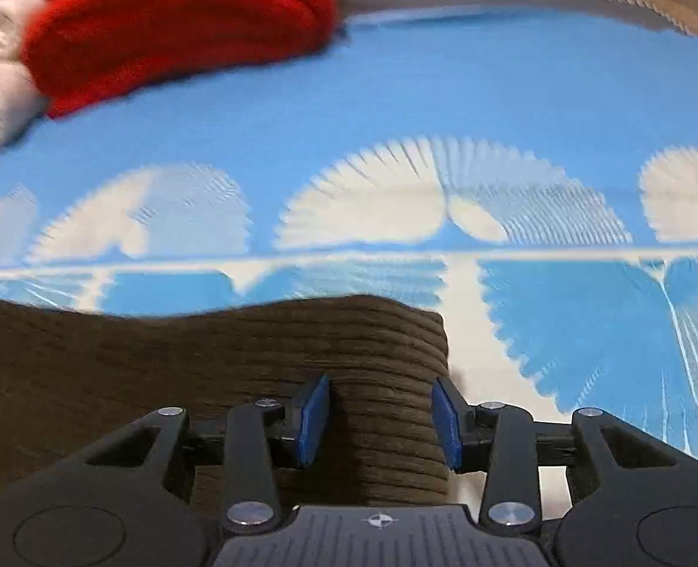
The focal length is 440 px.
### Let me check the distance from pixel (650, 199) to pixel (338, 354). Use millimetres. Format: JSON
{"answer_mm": 276}

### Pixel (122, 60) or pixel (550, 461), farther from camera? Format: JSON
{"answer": "pixel (122, 60)"}

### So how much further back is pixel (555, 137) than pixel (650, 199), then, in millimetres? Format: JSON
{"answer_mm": 67}

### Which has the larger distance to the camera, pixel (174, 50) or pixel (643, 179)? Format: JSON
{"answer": "pixel (174, 50)"}

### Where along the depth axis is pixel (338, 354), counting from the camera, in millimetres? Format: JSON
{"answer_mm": 142}

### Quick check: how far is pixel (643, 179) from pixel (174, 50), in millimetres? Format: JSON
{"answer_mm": 642}

